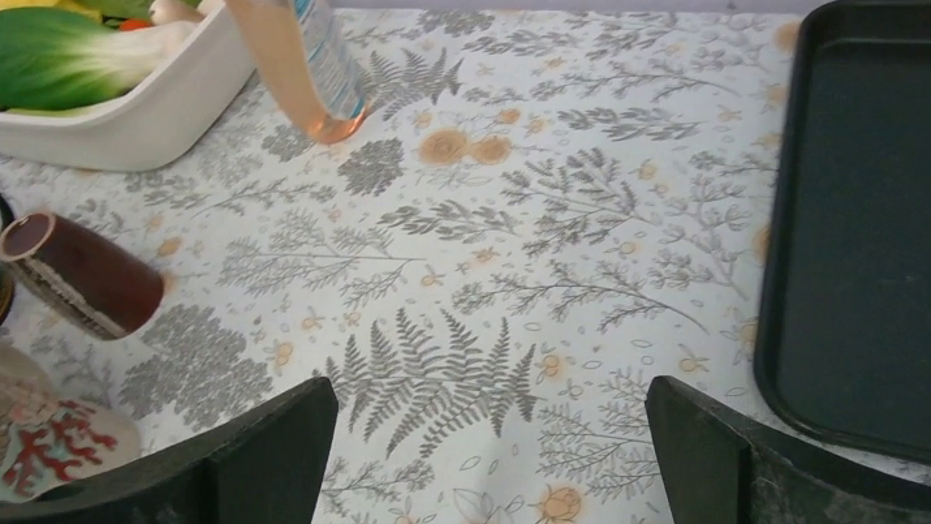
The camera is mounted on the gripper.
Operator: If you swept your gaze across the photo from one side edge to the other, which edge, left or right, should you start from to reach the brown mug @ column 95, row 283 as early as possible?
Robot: left
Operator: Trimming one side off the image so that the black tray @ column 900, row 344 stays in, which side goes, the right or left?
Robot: left
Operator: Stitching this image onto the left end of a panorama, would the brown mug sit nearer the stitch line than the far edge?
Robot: no
